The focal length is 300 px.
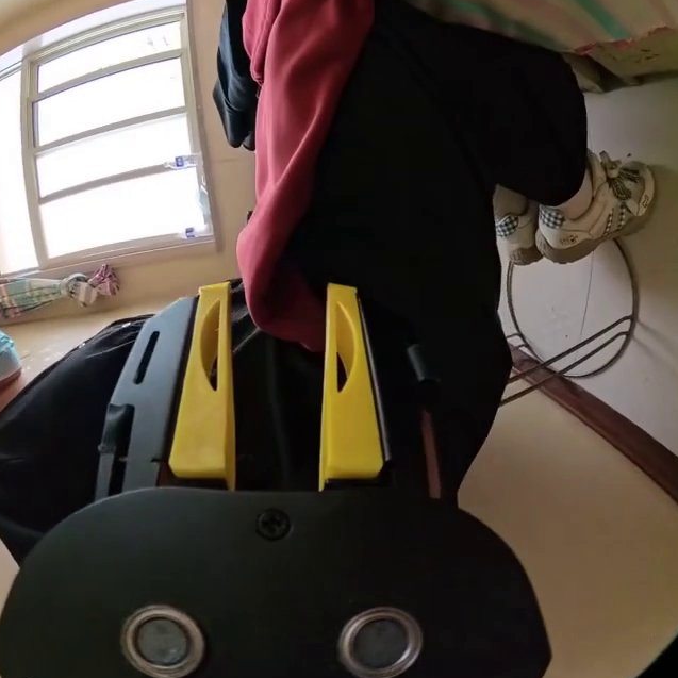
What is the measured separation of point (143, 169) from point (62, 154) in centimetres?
80.3

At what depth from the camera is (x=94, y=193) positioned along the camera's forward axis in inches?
62.89

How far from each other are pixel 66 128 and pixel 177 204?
4.093ft

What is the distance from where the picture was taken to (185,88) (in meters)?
1.47

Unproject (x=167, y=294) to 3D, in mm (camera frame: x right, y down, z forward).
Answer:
(-1305, -321, 2007)

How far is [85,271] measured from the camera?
5.675ft

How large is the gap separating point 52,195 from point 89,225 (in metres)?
0.47

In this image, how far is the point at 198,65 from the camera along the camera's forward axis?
133.4 cm

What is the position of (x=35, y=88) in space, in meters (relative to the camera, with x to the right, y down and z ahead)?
(-2.411, -2.034, 0.962)

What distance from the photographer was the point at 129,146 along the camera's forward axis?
5.067 ft

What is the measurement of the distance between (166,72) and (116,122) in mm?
563

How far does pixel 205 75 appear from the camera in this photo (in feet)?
4.46

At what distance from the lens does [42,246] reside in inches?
62.31

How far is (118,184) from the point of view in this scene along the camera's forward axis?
164.1 centimetres

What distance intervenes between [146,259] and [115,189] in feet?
2.11

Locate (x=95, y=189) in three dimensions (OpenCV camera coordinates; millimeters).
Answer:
(-1866, -1133, 1589)

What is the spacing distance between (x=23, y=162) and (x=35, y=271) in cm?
100.2

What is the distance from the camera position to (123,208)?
5.684 ft
